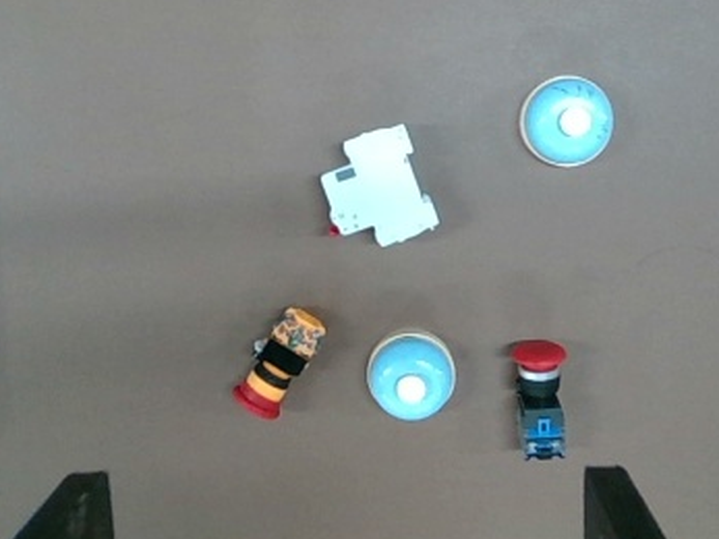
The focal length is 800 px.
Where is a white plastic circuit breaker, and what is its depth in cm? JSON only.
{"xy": [376, 193], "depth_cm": 54.8}
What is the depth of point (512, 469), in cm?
60.0
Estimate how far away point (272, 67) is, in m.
0.576
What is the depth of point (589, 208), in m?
0.580
